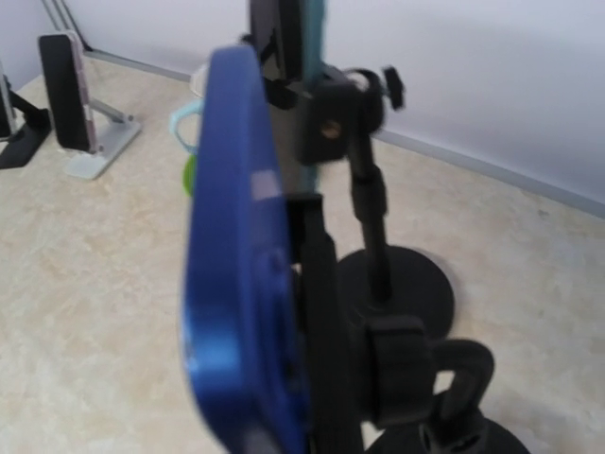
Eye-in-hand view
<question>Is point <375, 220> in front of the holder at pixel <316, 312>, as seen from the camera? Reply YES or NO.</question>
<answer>NO</answer>
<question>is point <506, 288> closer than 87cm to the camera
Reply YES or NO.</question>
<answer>YES</answer>
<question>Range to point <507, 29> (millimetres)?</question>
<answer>371mm</answer>
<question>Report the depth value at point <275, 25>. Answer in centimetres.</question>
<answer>18.9cm</answer>
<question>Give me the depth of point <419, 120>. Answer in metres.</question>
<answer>0.507m</answer>
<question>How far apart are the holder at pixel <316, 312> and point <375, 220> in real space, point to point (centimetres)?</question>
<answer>21.4cm</answer>
